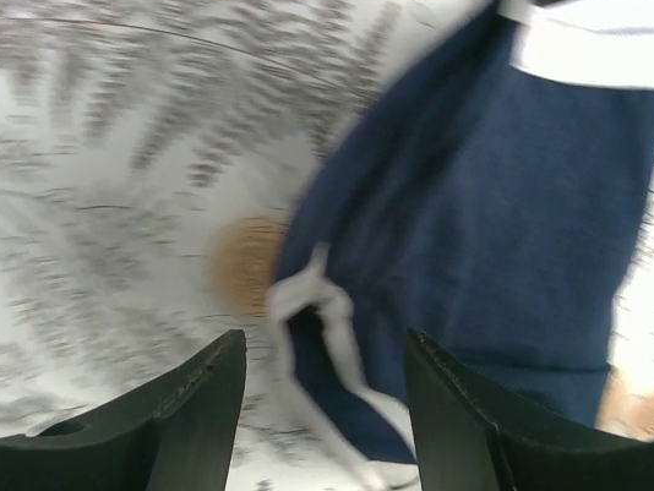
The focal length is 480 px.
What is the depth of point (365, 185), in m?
0.176
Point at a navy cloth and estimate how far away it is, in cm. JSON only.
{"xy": [477, 211], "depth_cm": 17.7}
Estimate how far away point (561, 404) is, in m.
0.187
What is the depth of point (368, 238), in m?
0.178
